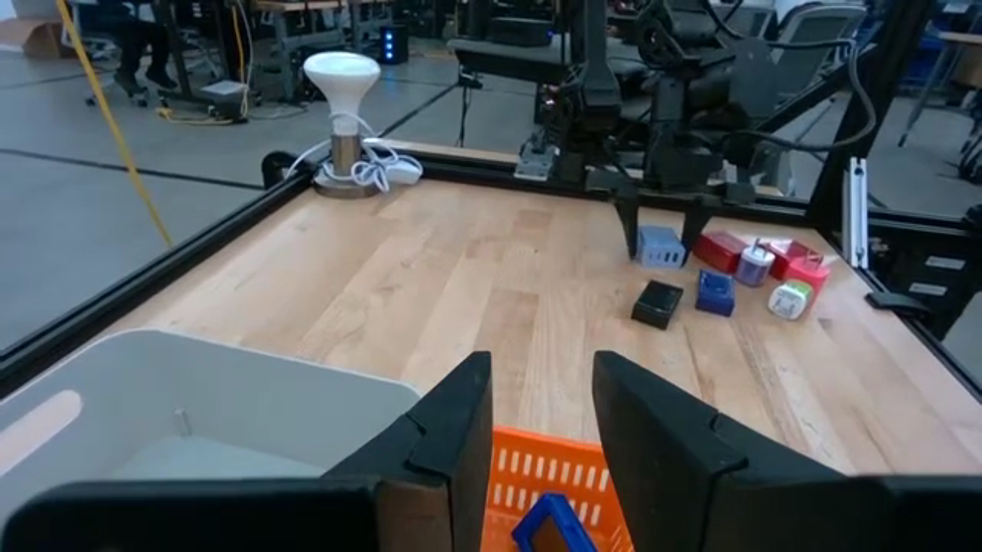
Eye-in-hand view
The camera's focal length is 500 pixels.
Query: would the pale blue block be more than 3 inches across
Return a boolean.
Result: False
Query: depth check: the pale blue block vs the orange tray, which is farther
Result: The pale blue block
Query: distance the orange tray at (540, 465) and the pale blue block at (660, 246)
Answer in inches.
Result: Approximately 14.2 inches
